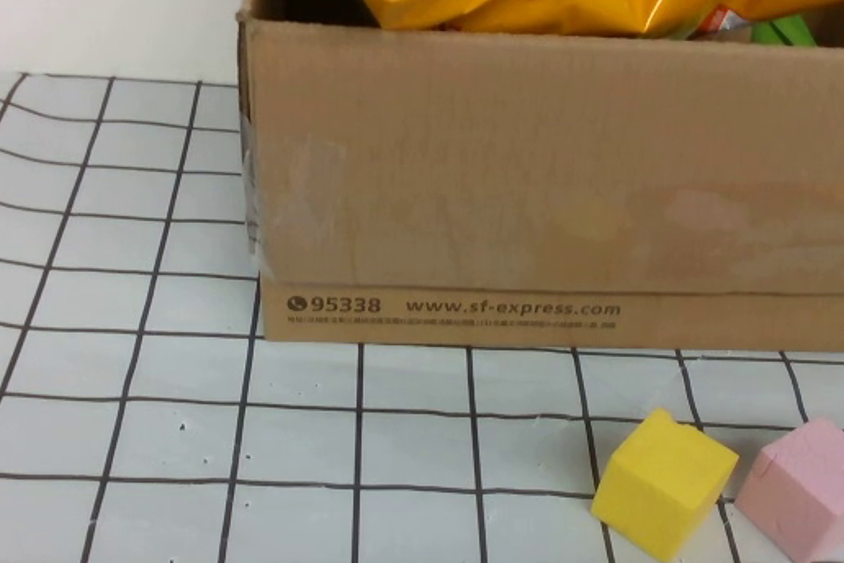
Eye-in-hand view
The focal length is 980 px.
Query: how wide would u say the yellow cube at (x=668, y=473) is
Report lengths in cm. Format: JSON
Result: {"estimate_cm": 3.9}
